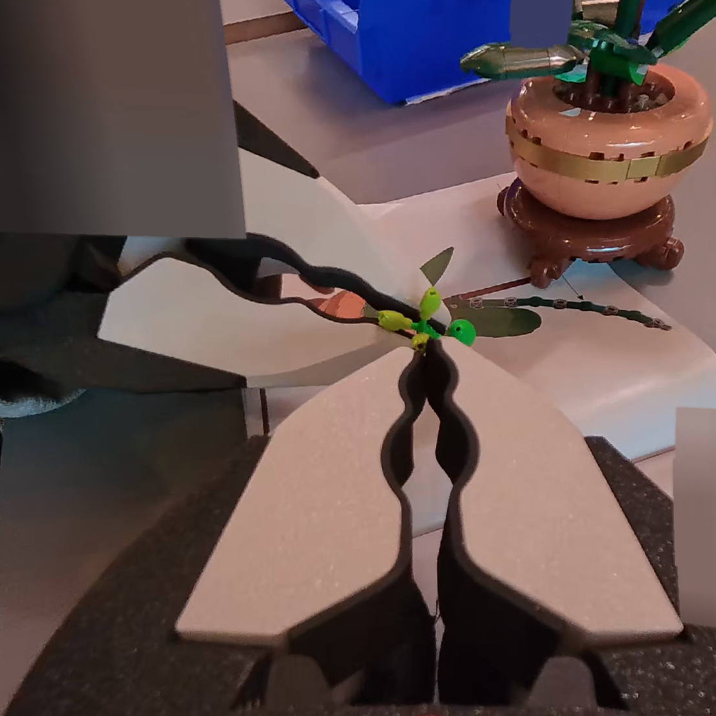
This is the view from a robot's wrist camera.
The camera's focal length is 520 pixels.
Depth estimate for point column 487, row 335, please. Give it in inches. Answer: 8.7
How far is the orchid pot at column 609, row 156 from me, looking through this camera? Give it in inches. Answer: 7.3
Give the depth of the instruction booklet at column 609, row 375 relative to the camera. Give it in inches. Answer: 7.4
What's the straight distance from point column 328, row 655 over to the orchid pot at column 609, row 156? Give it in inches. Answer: 7.5
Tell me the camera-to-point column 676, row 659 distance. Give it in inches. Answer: 2.1
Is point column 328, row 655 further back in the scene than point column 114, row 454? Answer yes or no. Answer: No
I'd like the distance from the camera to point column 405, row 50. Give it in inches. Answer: 14.2
